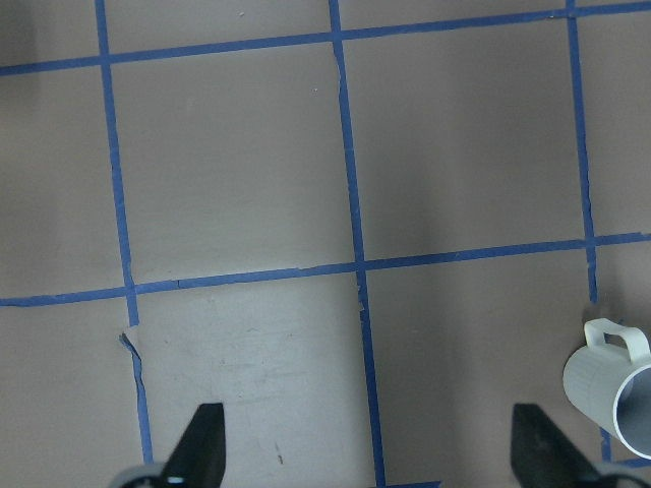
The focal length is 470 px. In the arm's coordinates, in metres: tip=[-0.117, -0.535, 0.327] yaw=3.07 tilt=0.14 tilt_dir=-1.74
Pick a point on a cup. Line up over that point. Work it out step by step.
Cup: pixel (606, 376)
Where the gripper would land: (339, 308)
Offset right in the picture ≈ 0.237 m
Offset up in the picture ≈ -0.060 m
Picture right, in the arm's axes = (cos(yaw), sin(yaw)) = (cos(3.07), sin(3.07)) = (-0.997, 0.072)
Picture up, in the arm's axes = (-sin(yaw), cos(yaw)) = (-0.072, -0.997)
Move = offset right × picture right + offset up × picture up = 0.237 × (-0.997, 0.072) + (-0.060) × (-0.072, -0.997) = (-0.232, 0.077) m
Target = tip + move = (-0.117, -0.535) + (-0.232, 0.077) = (-0.349, -0.458) m
Length of the move = √((-0.232)² + 0.077²) = 0.244 m
Lined up before the move (within 0.02 m)? 0.244 ≥ 0.02, so no
